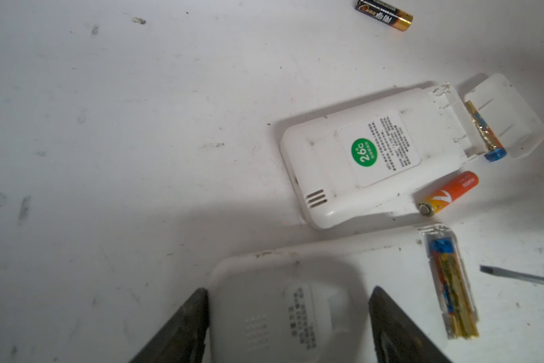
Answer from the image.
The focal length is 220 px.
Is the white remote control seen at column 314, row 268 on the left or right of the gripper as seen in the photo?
right
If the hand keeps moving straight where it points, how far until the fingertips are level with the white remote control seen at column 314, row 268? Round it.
about 0.01 m
